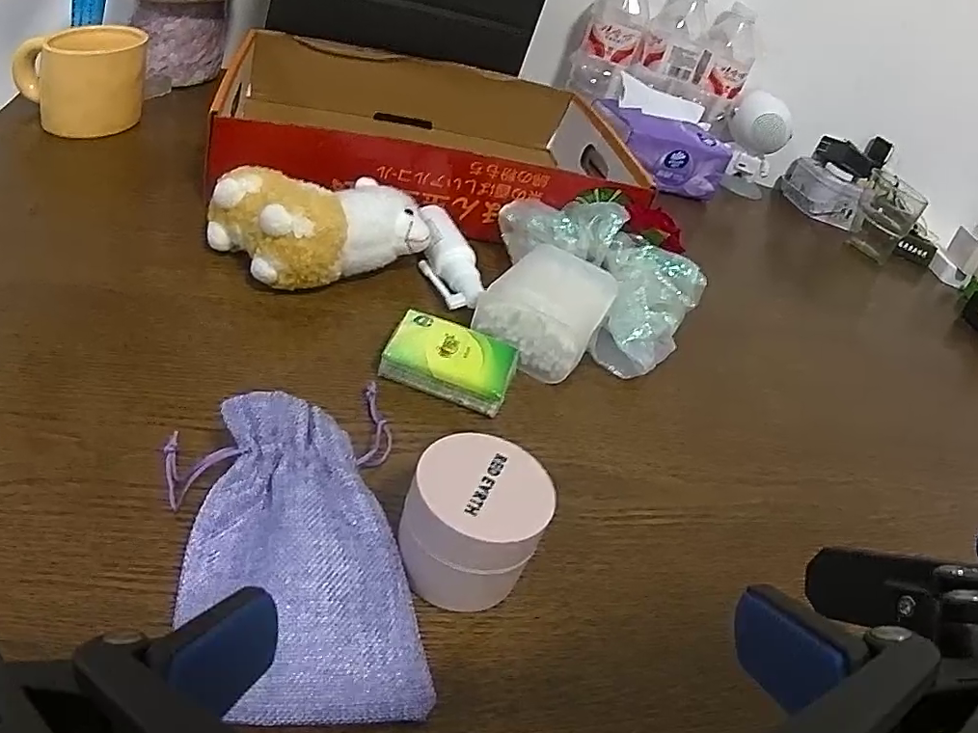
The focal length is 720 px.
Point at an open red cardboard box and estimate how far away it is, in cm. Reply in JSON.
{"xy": [420, 178], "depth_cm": 47.9}
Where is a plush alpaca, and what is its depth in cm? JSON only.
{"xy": [311, 227], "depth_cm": 38.1}
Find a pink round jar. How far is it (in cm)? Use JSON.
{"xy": [479, 520], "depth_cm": 26.2}
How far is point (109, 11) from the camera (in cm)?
57.2
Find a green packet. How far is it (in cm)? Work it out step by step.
Location: (448, 359)
Opposite edges: (389, 339), (509, 383)
Size in pixels = sqrt((509 - 389)^2 + (383 - 339)^2) = 128 px
Physical size ≈ 6.8 cm
Depth = focal length * physical size / size in pixels = 720 * 6.8 / 128 = 38.2 cm
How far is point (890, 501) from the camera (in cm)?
45.0
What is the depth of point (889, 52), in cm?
79.6
